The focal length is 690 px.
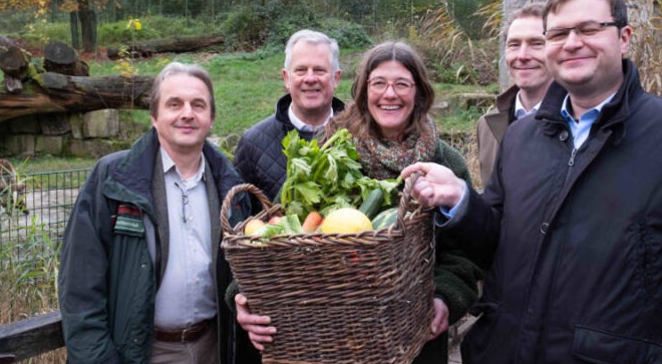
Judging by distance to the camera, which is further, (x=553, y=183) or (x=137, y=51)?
(x=137, y=51)

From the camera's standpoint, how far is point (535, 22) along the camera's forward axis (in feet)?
11.4

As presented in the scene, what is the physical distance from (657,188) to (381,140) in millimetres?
1078

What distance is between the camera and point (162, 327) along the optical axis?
2.72 metres

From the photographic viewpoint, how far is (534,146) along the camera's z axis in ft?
7.69

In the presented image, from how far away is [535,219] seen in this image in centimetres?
223

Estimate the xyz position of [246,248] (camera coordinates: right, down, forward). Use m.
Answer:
(-0.26, 0.20, 2.10)

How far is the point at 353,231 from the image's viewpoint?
2.09m

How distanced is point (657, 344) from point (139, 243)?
1.77 meters

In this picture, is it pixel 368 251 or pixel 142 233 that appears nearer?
pixel 368 251

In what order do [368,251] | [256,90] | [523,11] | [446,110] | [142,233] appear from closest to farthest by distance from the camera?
[368,251]
[142,233]
[523,11]
[446,110]
[256,90]

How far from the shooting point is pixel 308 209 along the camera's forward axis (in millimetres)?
2444

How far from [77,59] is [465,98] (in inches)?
295

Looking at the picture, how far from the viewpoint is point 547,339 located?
216 centimetres

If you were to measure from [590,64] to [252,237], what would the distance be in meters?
1.18

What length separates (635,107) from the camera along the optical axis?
7.07 ft

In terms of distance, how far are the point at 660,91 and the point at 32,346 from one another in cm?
501

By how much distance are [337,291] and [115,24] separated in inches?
1142

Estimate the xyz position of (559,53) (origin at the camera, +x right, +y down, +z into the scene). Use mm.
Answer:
(726, -408, 2196)

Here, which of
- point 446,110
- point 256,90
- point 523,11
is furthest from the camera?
point 256,90

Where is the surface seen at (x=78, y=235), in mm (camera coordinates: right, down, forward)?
(-918, 193, 2529)

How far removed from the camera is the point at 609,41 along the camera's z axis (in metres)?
2.17

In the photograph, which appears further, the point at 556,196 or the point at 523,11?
the point at 523,11
